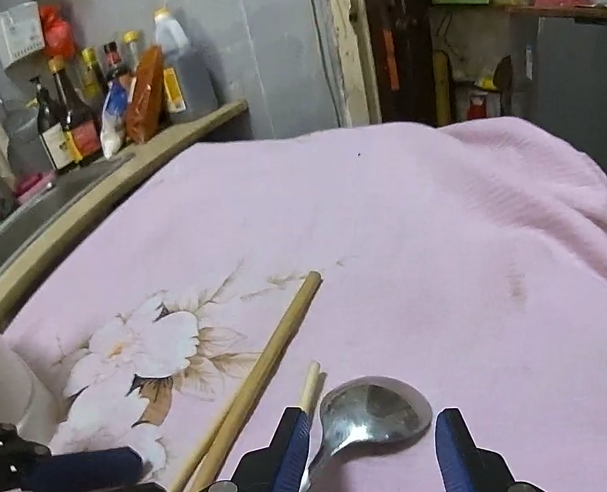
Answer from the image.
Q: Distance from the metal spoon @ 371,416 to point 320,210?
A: 6.8 in
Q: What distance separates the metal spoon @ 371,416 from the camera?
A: 5.3 in
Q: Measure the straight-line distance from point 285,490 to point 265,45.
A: 29.5 in
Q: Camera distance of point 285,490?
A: 3.2 in
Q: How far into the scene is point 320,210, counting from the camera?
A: 11.0 in
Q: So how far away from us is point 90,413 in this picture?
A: 7.1 in
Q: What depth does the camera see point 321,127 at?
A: 29.2 in
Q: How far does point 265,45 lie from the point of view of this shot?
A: 26.7 in
